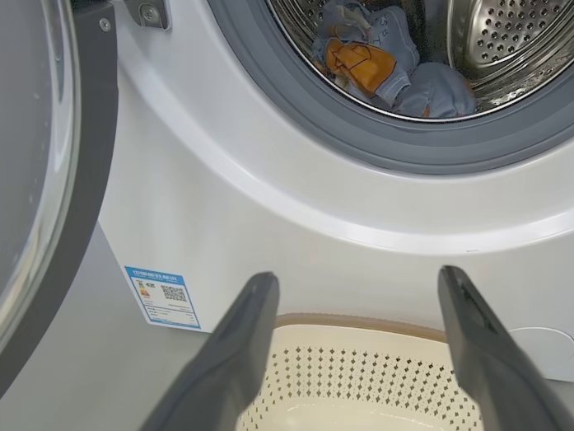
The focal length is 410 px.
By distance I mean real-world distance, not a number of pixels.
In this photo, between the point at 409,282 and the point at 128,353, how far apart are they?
1.244 feet

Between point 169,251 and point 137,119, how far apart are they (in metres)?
0.16

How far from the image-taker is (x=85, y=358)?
56.4 centimetres

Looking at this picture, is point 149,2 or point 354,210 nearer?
point 149,2

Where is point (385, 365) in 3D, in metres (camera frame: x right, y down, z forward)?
(0.109, 0.171, 0.450)

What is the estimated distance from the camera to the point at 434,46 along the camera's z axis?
578 mm

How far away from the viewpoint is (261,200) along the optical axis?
374mm

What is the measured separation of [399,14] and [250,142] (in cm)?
30.3

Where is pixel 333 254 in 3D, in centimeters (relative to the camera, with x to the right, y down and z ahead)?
(4.4, 3.8, 39.8)

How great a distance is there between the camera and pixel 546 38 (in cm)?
53.3

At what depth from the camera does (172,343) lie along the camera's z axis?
1.894 feet

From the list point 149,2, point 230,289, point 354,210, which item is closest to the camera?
point 149,2

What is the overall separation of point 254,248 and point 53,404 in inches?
12.53

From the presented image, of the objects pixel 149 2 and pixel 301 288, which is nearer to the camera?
pixel 149 2

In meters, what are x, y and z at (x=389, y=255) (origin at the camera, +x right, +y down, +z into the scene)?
(0.097, 0.039, 0.383)

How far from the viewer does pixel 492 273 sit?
0.37 m

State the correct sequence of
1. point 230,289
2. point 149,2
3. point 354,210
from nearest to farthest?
point 149,2, point 354,210, point 230,289

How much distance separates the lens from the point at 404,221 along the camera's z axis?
37.0 centimetres

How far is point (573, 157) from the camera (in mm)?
289

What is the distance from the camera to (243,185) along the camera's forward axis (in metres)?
0.37

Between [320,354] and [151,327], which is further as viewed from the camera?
[151,327]

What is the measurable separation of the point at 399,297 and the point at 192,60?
0.30 m

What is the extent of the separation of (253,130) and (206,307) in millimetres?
259
